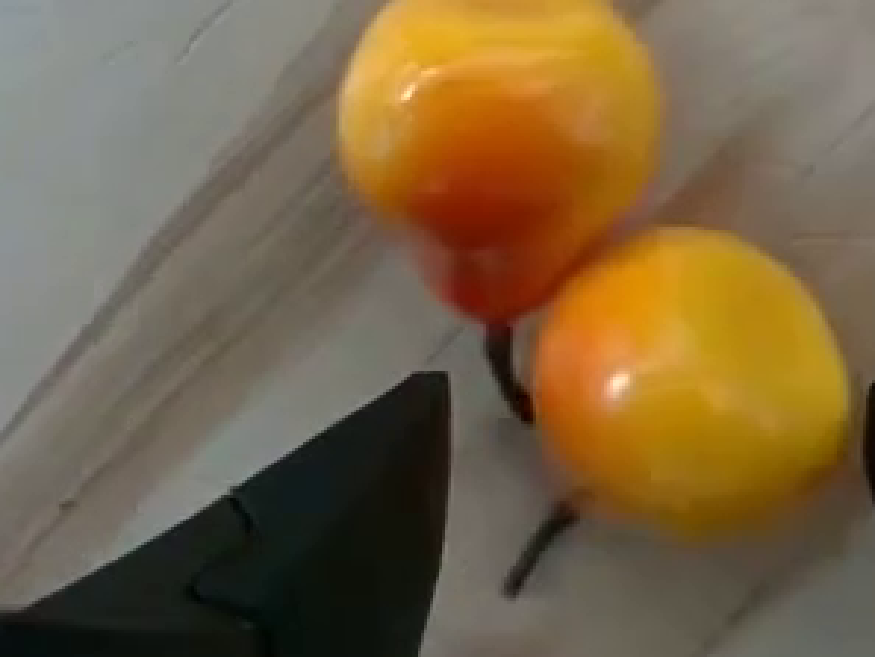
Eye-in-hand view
The breadth of the small orange fruit at column 687, row 363 is about 29mm.
